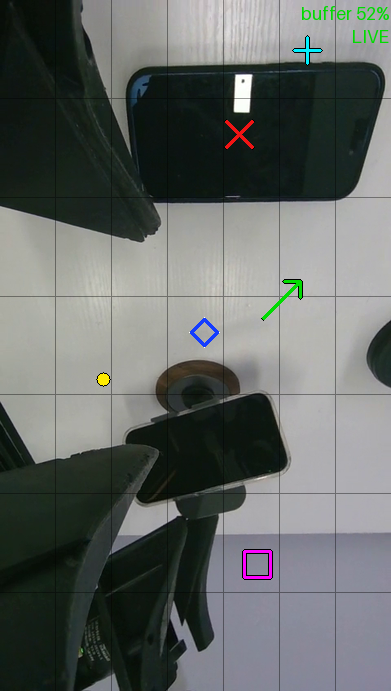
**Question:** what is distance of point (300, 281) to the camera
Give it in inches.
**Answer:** around 11.9 inches

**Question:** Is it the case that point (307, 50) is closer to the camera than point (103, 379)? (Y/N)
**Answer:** Y

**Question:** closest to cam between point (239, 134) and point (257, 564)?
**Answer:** point (239, 134)

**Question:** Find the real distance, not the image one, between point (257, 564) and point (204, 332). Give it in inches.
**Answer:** around 22.6 inches

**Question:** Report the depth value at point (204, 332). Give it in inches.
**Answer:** around 13.5 inches

